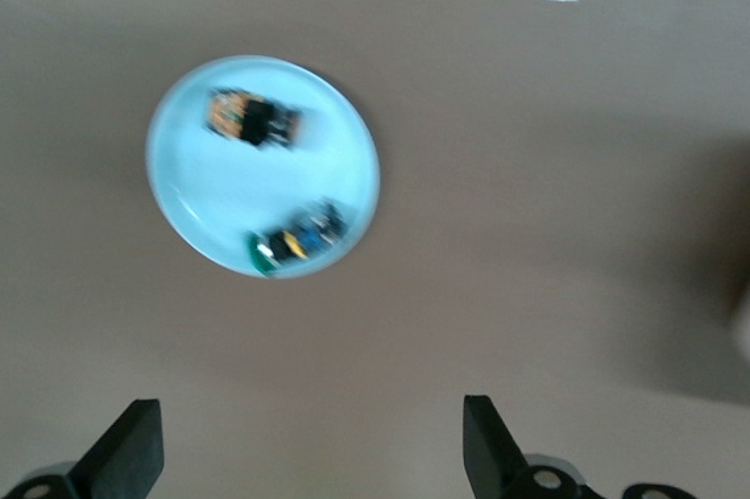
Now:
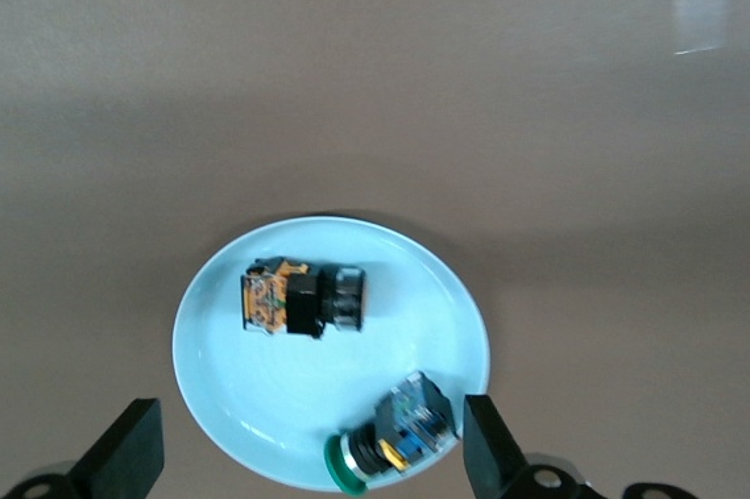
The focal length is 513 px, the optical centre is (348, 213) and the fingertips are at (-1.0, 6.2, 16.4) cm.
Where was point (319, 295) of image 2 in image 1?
[268, 117]
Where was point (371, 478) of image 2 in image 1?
[280, 264]
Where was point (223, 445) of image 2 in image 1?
[173, 221]
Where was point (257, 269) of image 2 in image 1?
[226, 92]
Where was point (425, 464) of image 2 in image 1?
[320, 260]
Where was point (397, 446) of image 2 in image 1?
[301, 241]
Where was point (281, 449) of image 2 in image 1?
[216, 238]
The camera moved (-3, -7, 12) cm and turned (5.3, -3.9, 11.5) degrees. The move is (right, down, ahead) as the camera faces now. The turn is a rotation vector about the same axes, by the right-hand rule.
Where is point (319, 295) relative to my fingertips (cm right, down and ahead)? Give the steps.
Same point in image 1: (268, 117)
Lens distortion: small
Without the rotation = (268, 117) rotated by (-5.3, 3.9, -11.5) degrees = (292, 180)
Parallax in y = 180 - 295 = -115 px
Pixels from centre = 180 - 213 = -33 px
Depth = (focal length * move down - pixels from centre * move ahead) / parallax = (513 * (-7) - (-33) * 12) / (-115) = (-3591 - (-396)) / (-115) = -3195 / (-115) = 27.8 cm
Right of the camera = (x - centre x) * depth / focal length = (319 - 348) * 27.8 / 513 = -1.6 cm
Down from the camera = (y - centre y) * depth / focal length = (295 - 213) * 27.8 / 513 = 4.4 cm
Offset = (right, down, depth) - fingertips = (-1.6, 4.4, 27.8) - (-1.0, 6.2, 16.4) = (-0.6, -1.8, 11.4) cm
Between the fingers? no
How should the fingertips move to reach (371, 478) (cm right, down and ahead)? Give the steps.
Same point in image 1: (280, 264)
Lens distortion: small
Without the rotation = (280, 264) rotated by (-5.3, 3.9, -11.5) degrees = (331, 321)
Parallax in y = 321 - 478 = -157 px
Pixels from centre = 321 - 213 = 108 px
Depth = (focal length * move down - pixels from centre * move ahead) / parallax = (513 * (-7) - 108 * 12) / (-157) = (-3591 - 1296) / (-157) = -4887 / (-157) = 31.1 cm
Right of the camera = (x - centre x) * depth / focal length = (371 - 348) * 31.1 / 513 = 1.4 cm
Down from the camera = (y - centre y) * depth / focal length = (478 - 213) * 31.1 / 513 = 16.1 cm
Offset = (right, down, depth) - fingertips = (1.4, 16.1, 31.1) - (-1.0, 6.2, 16.4) = (2.4, 9.9, 14.7) cm
Between the fingers? no
